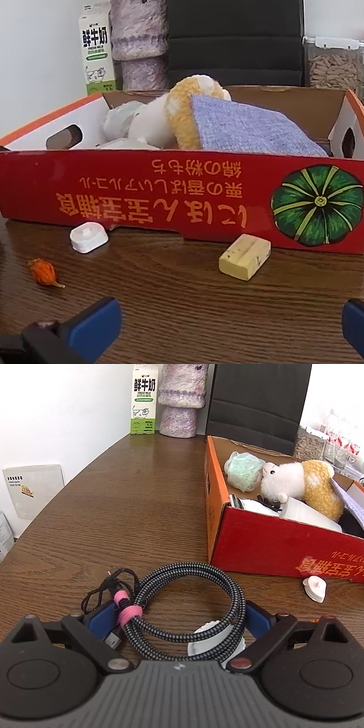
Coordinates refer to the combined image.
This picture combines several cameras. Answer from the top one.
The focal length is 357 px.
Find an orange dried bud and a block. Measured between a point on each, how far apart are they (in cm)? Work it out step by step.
Orange dried bud: at (43, 271), depth ≈ 21.3 cm
Block: at (245, 250), depth ≈ 22.7 cm
Gap across the image ≈ 13.6 cm
Depth gap = 22.7 - 21.3 = 1.4 cm
Distance = √(gap across the image² + depth gap²) = √(13.6² + 1.4²) = 13.7 cm
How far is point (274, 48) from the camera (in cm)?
57.9
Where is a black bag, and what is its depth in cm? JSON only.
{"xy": [237, 11], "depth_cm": 56.2}
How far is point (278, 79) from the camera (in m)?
0.605
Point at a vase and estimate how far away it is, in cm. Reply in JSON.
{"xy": [139, 37], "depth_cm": 62.0}
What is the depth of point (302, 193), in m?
0.216
